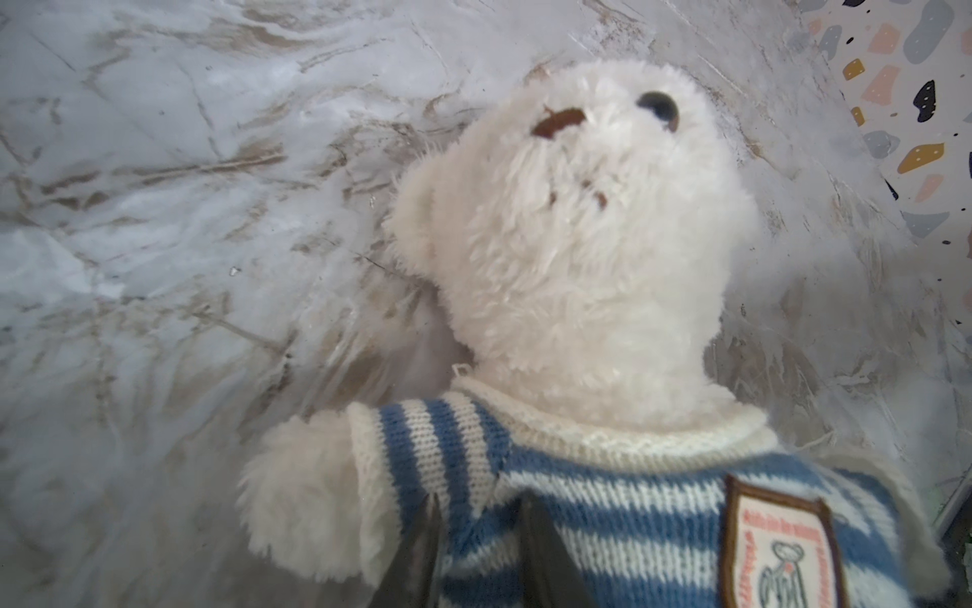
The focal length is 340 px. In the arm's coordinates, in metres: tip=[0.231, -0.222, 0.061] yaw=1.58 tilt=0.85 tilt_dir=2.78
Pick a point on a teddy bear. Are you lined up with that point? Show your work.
Teddy bear: pixel (575, 224)
Going straight down, the gripper lands at: (477, 517)
Error right in the picture ≈ 0.015 m
Error up in the picture ≈ 0.070 m
Picture right, in the arm's axes = (cos(yaw), sin(yaw)) = (cos(1.58), sin(1.58)) = (-0.009, 1.000)
Picture up, in the arm's axes = (-sin(yaw), cos(yaw)) = (-1.000, -0.009)
Move = error right × picture right + error up × picture up = 0.015 × (-0.009, 1.000) + 0.070 × (-1.000, -0.009) = (-0.070, 0.014) m
Target = tip + move = (0.231, -0.222) + (-0.070, 0.014) = (0.161, -0.208) m
Length of the move = √((-0.070)² + 0.014²) = 0.071 m
Lined up (within 0.02 m)? 0.071 ≥ 0.02, so no
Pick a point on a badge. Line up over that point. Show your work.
Badge: pixel (781, 568)
Going straight down, the gripper lands at: (477, 517)
Error right in the picture ≈ 0.060 m
Error up in the picture ≈ -0.008 m
Picture right, in the arm's axes = (cos(yaw), sin(yaw)) = (cos(1.58), sin(1.58)) = (-0.009, 1.000)
Picture up, in the arm's axes = (-sin(yaw), cos(yaw)) = (-1.000, -0.009)
Move = error right × picture right + error up × picture up = 0.060 × (-0.009, 1.000) + (-0.008) × (-1.000, -0.009) = (0.007, 0.060) m
Target = tip + move = (0.231, -0.222) + (0.007, 0.060) = (0.238, -0.162) m
Length of the move = √(0.007² + 0.060²) = 0.060 m
Lined up before moving (within 0.02 m)? 0.060 ≥ 0.02, so no
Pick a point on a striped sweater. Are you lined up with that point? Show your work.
Striped sweater: pixel (633, 492)
Going straight down, the gripper lands at: (477, 517)
Error right in the picture ≈ 0.029 m
Error up in the picture ≈ 0.008 m
Picture right, in the arm's axes = (cos(yaw), sin(yaw)) = (cos(1.58), sin(1.58)) = (-0.009, 1.000)
Picture up, in the arm's axes = (-sin(yaw), cos(yaw)) = (-1.000, -0.009)
Move = error right × picture right + error up × picture up = 0.029 × (-0.009, 1.000) + 0.008 × (-1.000, -0.009) = (-0.008, 0.029) m
Target = tip + move = (0.231, -0.222) + (-0.008, 0.029) = (0.223, -0.193) m
Length of the move = √((-0.008)² + 0.029²) = 0.030 m
Lined up (within 0.02 m)? 0.030 ≥ 0.02, so no
